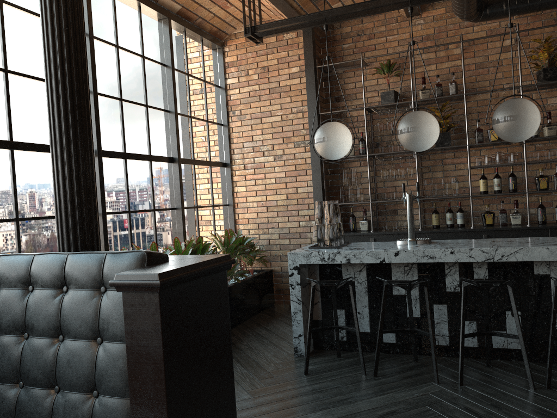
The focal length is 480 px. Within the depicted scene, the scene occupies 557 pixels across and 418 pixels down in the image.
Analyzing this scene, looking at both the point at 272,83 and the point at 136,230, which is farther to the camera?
the point at 272,83

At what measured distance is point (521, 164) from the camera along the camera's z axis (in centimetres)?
551

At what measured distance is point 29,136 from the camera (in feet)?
11.9

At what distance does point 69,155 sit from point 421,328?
2.98m

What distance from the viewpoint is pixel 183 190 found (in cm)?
536

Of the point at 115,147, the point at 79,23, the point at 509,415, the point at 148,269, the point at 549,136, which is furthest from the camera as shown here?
the point at 549,136

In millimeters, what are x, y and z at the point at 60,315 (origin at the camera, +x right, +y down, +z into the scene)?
(-784, 385, 1736)

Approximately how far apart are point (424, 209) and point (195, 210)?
2.79 metres

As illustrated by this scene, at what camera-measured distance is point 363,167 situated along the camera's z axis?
20.4ft

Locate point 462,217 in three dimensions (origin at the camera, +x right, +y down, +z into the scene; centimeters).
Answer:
(212, 10, 557)

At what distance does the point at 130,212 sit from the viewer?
4.64m

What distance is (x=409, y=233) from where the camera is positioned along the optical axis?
13.4 feet

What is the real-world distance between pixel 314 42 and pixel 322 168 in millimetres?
1579

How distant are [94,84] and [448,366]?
146 inches

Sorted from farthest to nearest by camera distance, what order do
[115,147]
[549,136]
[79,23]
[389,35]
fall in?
[389,35], [549,136], [115,147], [79,23]

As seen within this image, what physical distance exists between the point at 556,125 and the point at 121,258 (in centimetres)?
505

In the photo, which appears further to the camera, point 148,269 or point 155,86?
point 155,86

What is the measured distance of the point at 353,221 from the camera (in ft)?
19.7

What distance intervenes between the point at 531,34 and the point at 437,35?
3.33 feet

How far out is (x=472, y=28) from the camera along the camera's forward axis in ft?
18.5

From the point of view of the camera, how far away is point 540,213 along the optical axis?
5.23 m

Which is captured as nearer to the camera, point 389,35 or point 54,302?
point 54,302

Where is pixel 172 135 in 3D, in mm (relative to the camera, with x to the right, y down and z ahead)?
(-1174, -808, 5325)
